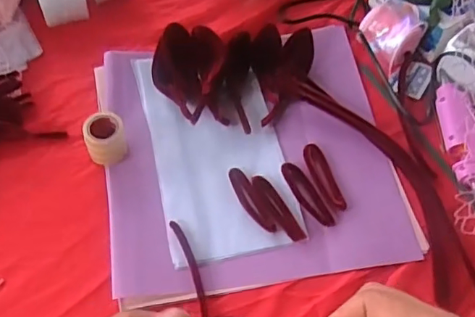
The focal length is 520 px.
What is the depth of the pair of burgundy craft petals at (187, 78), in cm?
51.6
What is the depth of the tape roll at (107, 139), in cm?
49.3
